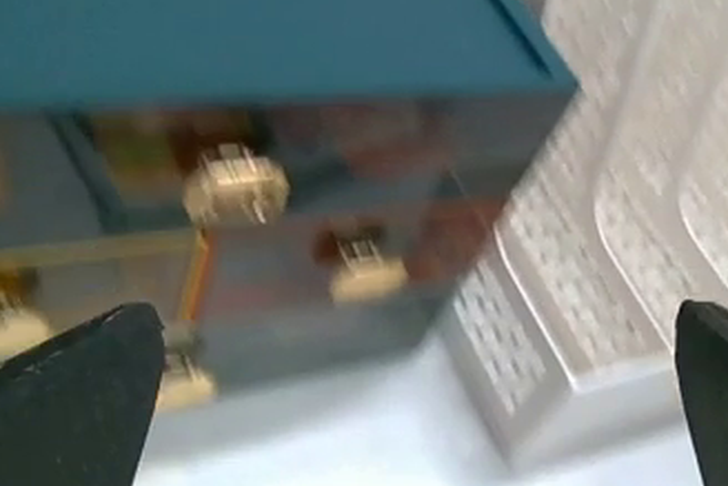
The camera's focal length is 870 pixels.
Which half, bottom or top, does the brass handle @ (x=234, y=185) occupy after the frame is given a three-quarter turn anticlockwise? -> top
Would the NumPy slice img[:, img.shape[1] // 2:] include the brass handle? -> no
